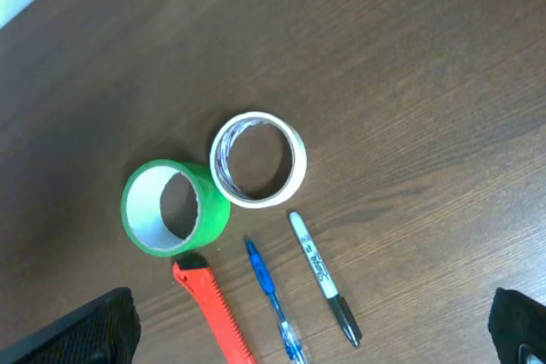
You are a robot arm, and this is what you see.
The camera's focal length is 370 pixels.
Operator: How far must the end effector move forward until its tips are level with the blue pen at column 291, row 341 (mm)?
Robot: 182 mm
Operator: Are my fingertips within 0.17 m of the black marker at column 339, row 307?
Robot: no
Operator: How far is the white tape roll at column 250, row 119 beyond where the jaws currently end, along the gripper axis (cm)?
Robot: 27.3 cm
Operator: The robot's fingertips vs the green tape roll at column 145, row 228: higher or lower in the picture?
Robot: lower
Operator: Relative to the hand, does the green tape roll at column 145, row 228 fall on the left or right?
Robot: left
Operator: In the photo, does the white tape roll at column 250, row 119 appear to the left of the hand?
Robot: yes
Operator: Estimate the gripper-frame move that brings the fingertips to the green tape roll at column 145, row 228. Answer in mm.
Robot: 170 mm left; 132 mm down; 235 mm forward
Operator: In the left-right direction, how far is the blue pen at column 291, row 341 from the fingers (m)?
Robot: 0.026 m left
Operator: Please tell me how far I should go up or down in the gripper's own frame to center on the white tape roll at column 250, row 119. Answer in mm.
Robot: 33 mm down
